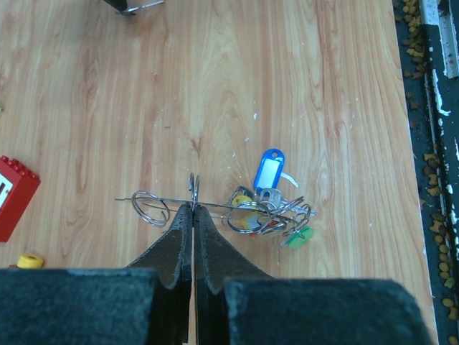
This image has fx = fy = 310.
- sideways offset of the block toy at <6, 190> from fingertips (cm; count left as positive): +24.3
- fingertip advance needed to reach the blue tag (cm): 11.7
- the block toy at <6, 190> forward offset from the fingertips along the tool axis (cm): 15.2
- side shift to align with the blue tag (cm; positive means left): -7.3
